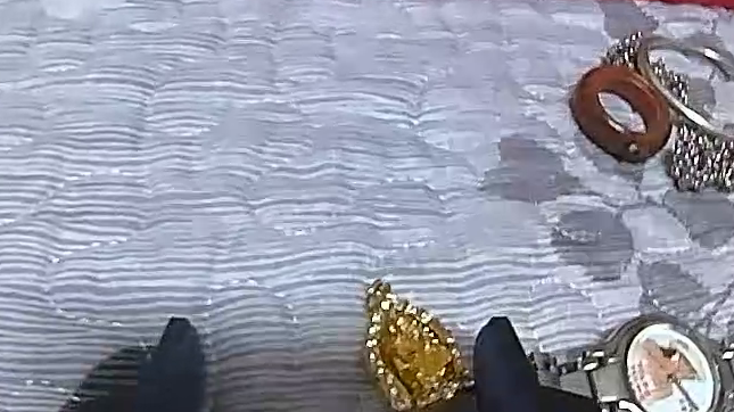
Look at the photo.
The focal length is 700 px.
Seen from the camera, does reaching the gold pendant from its right put the hand between the silver watch and the gold pendant?
=> Yes.
Would a gripper entering from the left border of the photo reach the silver watch sooner than one entering from the right border?
=> No.
